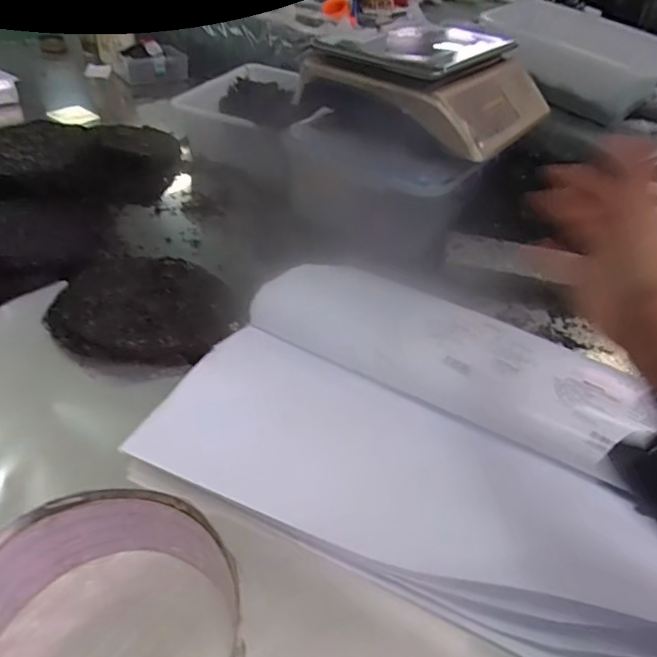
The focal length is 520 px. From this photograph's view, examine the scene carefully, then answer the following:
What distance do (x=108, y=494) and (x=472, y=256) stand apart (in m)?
0.64

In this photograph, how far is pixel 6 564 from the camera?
378 millimetres

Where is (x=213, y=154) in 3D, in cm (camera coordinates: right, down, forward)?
(-23.5, -35.5, 107.1)

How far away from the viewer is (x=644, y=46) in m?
1.03

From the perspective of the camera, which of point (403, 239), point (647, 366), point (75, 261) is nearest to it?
point (647, 366)

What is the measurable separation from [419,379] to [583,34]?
0.96m

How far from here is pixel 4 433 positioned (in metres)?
0.53

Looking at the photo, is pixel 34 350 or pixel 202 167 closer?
pixel 34 350

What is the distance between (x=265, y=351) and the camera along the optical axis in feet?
2.12

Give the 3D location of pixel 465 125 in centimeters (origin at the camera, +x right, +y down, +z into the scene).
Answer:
(19.7, -29.1, 75.1)

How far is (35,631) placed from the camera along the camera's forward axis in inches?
15.78

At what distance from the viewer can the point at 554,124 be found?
1.08m

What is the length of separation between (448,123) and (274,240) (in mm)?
331

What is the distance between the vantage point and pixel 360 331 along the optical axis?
652 millimetres

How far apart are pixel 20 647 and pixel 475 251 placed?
2.453 ft

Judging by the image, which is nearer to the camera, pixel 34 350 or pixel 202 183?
pixel 34 350

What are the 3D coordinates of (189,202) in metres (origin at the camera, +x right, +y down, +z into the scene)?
(-0.256, -0.231, 0.962)

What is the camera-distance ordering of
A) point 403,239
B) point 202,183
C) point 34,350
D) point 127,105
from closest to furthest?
1. point 34,350
2. point 403,239
3. point 202,183
4. point 127,105

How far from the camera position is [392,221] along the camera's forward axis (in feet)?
2.73

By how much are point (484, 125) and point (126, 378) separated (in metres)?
0.61

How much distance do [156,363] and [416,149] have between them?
1.673 feet

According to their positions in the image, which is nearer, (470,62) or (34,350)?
(34,350)

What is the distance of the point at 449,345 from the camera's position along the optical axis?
2.045 ft
